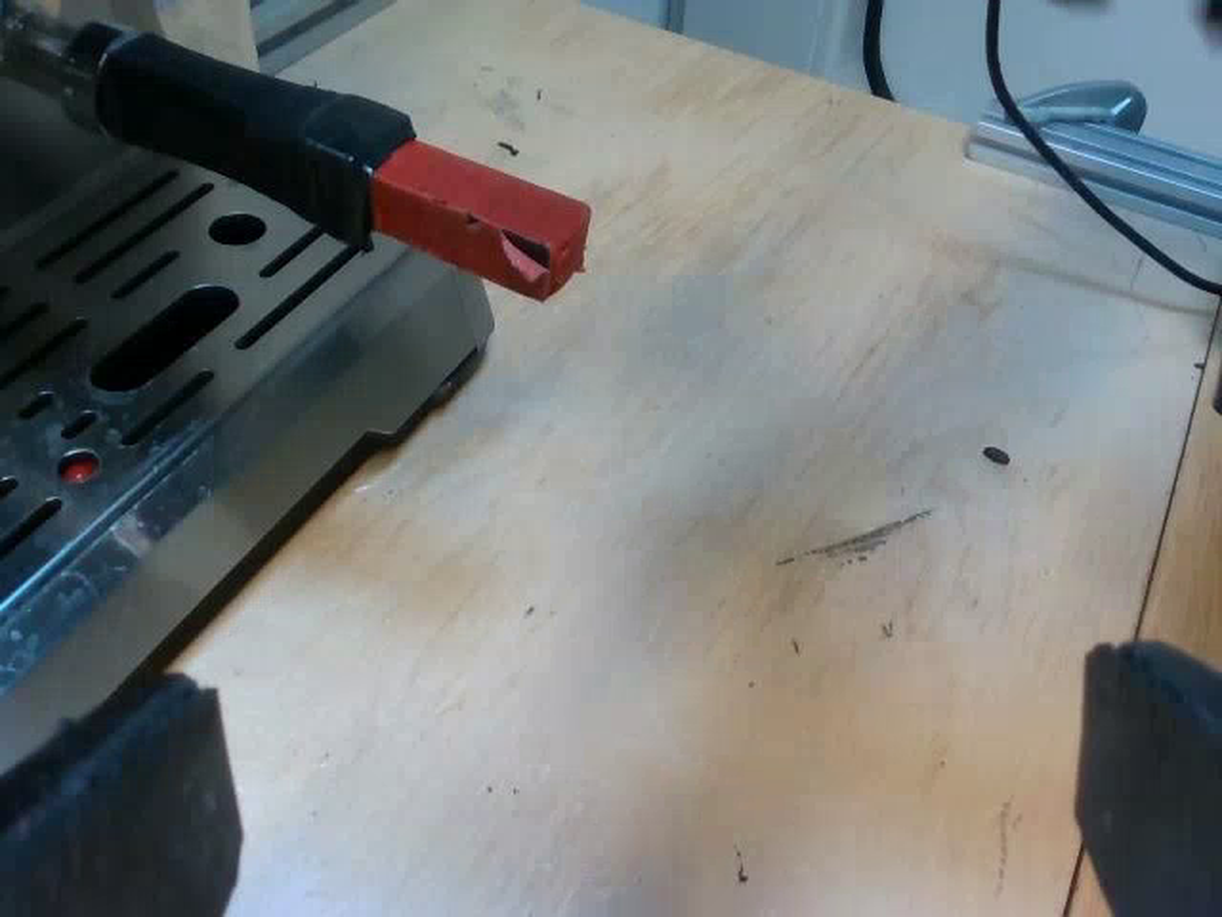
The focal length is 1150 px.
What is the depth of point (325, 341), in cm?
36.7
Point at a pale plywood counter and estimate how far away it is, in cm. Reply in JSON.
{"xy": [766, 383], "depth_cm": 45.8}
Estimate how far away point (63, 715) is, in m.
0.294
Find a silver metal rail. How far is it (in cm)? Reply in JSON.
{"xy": [1098, 161], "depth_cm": 55.9}
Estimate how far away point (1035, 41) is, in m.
1.135
